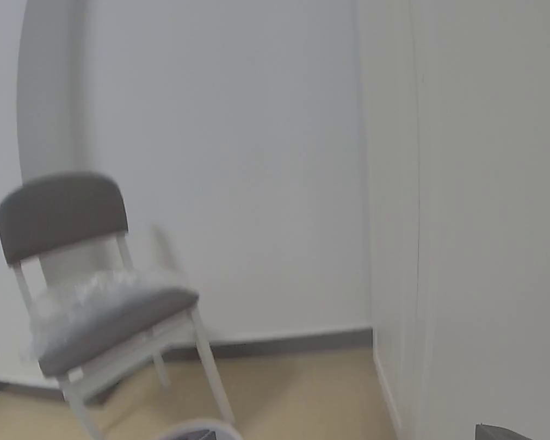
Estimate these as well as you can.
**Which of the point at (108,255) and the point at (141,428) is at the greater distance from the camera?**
The point at (108,255).

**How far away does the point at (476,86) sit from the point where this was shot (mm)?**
Around 198mm.

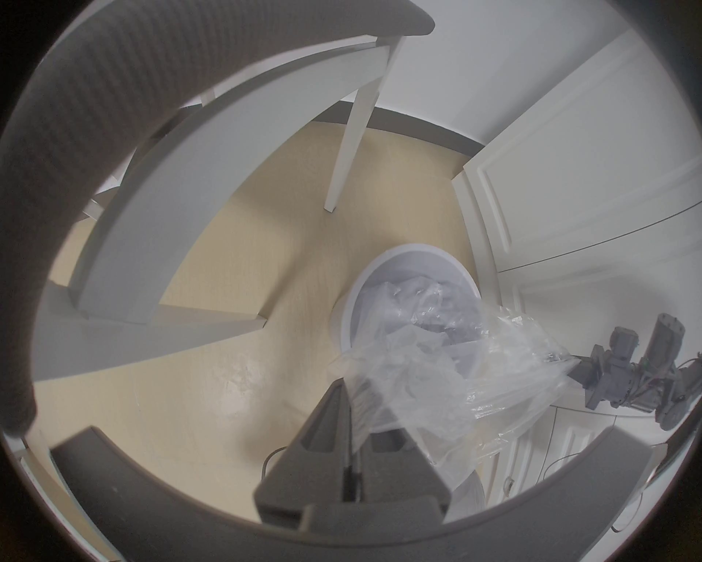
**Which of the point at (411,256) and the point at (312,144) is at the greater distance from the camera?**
The point at (312,144).

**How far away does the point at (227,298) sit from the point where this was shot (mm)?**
Around 381mm.

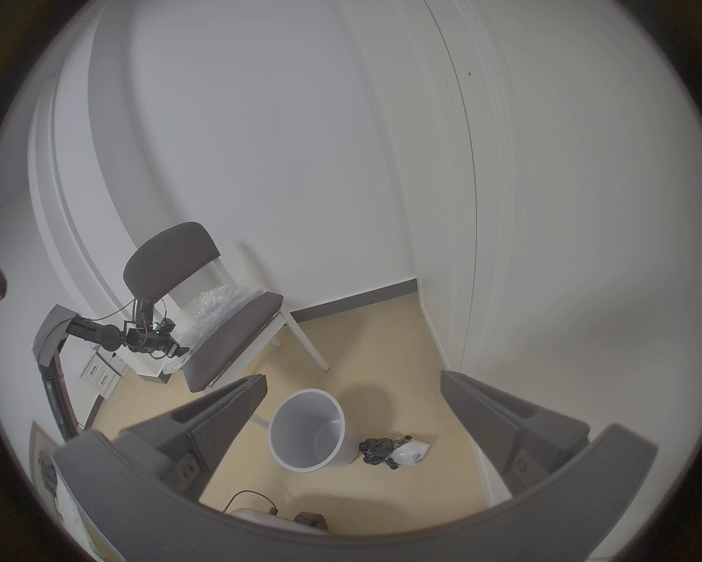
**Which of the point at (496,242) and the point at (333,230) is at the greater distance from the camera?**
The point at (333,230).

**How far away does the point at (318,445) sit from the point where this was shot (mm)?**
Around 543mm.

